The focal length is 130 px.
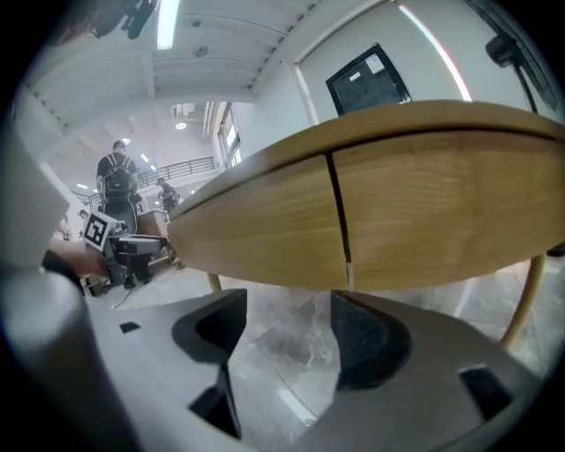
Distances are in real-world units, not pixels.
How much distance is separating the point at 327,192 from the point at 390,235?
5.2cm

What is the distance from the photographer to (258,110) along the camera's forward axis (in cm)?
233.6

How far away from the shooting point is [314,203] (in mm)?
93

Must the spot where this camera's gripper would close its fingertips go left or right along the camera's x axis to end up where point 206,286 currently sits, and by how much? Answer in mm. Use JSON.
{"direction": "left", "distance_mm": 580}

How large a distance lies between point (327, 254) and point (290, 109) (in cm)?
242.9

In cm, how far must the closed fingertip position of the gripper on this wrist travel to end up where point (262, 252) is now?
4.1

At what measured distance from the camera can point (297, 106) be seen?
5.239 ft

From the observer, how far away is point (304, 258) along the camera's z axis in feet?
0.37

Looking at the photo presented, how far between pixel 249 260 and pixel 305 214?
0.304 feet

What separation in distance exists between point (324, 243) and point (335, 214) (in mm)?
25

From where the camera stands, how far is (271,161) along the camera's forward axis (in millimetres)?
92

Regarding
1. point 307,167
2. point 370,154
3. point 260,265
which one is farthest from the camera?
point 260,265

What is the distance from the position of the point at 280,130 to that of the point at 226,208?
251.8 centimetres

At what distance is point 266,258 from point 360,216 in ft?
0.32

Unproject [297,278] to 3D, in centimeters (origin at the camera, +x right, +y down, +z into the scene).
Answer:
(1.0, 5.5, 12.6)

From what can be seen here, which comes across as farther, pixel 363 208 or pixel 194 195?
pixel 194 195

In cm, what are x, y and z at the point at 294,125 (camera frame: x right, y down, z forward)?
(11.4, -151.4, 177.8)

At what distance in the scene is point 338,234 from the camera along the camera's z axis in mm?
93

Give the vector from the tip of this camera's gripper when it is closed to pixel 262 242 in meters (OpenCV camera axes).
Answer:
(-0.017, -0.035, 0.023)

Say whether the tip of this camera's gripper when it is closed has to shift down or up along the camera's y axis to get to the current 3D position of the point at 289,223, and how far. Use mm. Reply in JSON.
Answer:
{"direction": "up", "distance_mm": 53}

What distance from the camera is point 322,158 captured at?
0.258 feet

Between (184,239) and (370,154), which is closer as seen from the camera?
(370,154)

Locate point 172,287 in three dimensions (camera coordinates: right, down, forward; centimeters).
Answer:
(-98.8, 55.0, 87.0)

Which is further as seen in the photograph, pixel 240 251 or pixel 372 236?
pixel 240 251

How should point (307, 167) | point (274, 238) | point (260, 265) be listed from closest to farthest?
1. point (307, 167)
2. point (274, 238)
3. point (260, 265)

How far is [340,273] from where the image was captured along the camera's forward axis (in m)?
0.10

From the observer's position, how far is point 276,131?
2131mm
